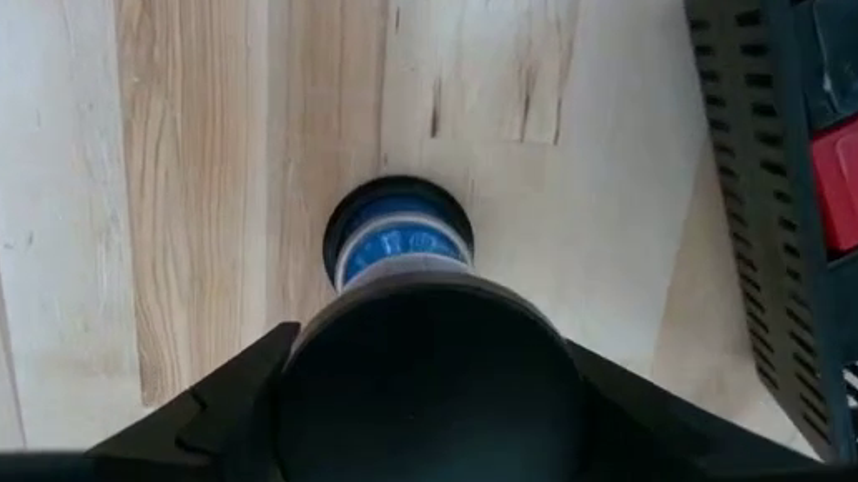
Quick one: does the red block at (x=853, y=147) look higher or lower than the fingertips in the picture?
Higher.
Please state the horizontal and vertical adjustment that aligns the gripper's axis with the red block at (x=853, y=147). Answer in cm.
12.1 cm right, 3.2 cm up.
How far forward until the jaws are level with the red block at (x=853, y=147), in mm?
Approximately 49 mm.
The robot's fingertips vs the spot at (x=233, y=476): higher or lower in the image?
Higher.
